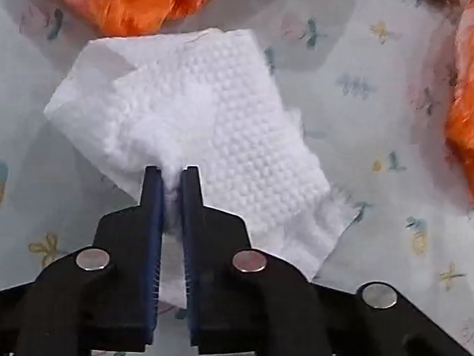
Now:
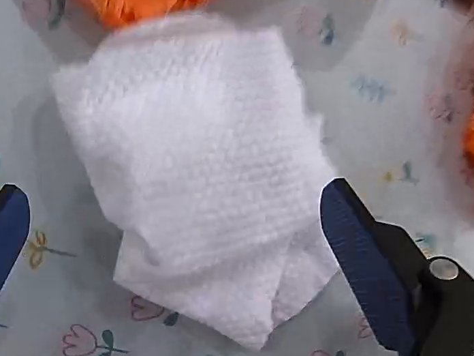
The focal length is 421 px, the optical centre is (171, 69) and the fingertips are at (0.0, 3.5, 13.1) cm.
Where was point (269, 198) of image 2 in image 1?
[262, 189]
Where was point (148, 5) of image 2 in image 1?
[144, 15]
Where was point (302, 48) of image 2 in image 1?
[288, 51]
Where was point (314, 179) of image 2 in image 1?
[300, 168]
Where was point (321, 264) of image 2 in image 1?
[312, 252]
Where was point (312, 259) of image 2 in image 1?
[303, 247]
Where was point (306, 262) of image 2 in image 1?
[298, 249]
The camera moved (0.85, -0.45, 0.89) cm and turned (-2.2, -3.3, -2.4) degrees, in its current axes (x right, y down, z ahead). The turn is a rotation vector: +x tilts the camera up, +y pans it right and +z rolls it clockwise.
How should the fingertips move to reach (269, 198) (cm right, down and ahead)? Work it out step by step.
Same point in image 1: (262, 189)
Lens distortion: small
Corrected for the turn = (262, 189) rotated by (2.2, 3.3, 2.4) degrees = (282, 177)
Parallax in y = 177 - 198 = -21 px
Pixels from centre = 177 - 69 = 108 px
Depth = (focal length · move down - pixels from centre · move ahead) / parallax = (421 · (-0.45) - 108 · 0.89) / (-21) = (-189.45 - 96.12) / (-21) = -285.57 / (-21) = 13.6 cm
Right of the camera ≈ 3.3 cm
Down from the camera ≈ 4.4 cm
From the fingertips = (right, down, depth) - fingertips = (3.3, 4.4, 13.6) - (0.0, 3.5, 13.1) = (3.3, 0.9, 0.5) cm
Between the fingers? maybe
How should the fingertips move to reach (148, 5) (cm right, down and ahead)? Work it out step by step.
Same point in image 1: (144, 15)
Lens distortion: small
Corrected for the turn = (144, 15) rotated by (2.2, 3.3, 2.4) degrees = (171, -2)
Parallax in x = 171 - 148 = 23 px
Pixels from centre = 171 - 171 = 0 px
Depth = (focal length · move right - pixels from centre · move ahead) / parallax = (421 · 0.85 - 0 · 0.89) / 23 = (357.85 - 0) / 23 = 357.85 / 23 = 15.6 cm
Right of the camera = (x - centre x) · depth / focal length = (148 - 171) · 15.6 / 421 = -0.9 cm
Down from the camera = (y - centre y) · depth / focal length = (5 - 69) · 15.6 / 421 = -2.4 cm
From the fingertips = (right, down, depth) - fingertips = (-0.9, -2.4, 15.6) - (0.0, 3.5, 13.1) = (-0.9, -5.9, 2.5) cm
Between the fingers? no
